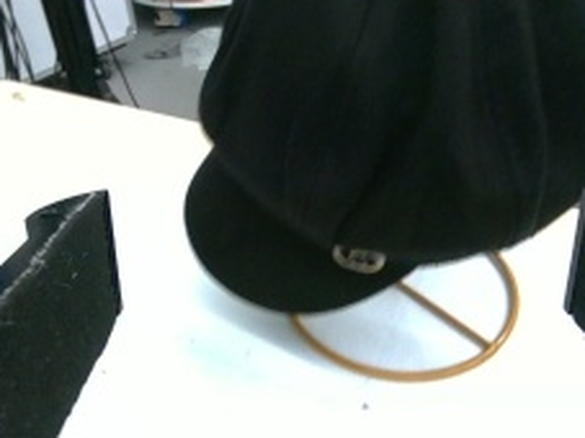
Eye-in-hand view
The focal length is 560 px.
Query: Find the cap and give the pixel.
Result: [426, 76]
